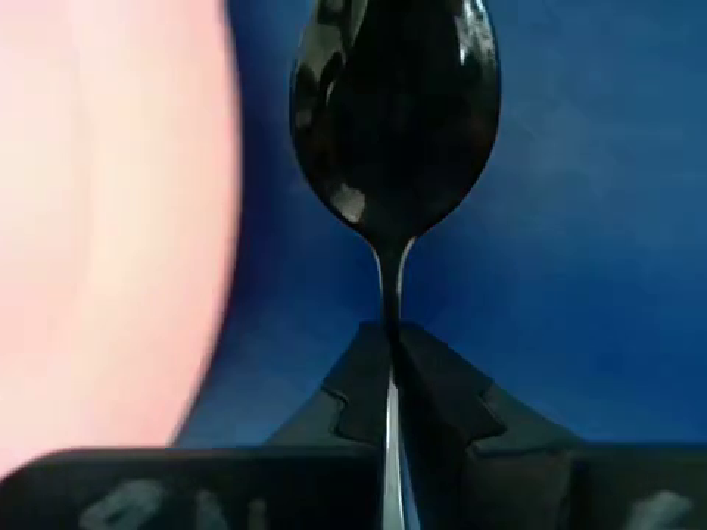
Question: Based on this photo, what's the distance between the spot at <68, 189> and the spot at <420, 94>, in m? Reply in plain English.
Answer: The spot at <68, 189> and the spot at <420, 94> sit about 0.080 m from each other.

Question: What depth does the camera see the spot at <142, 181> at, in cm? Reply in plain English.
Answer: The z-distance from the camera to the spot at <142, 181> is 9.8 cm.

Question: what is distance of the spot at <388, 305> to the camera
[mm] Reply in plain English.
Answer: In camera coordinates, the spot at <388, 305> has a depth of 102 mm.

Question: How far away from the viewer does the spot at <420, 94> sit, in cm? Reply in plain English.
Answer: In camera coordinates, the spot at <420, 94> has a depth of 8.6 cm.

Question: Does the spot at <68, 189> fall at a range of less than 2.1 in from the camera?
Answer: no

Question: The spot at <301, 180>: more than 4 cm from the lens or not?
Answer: yes

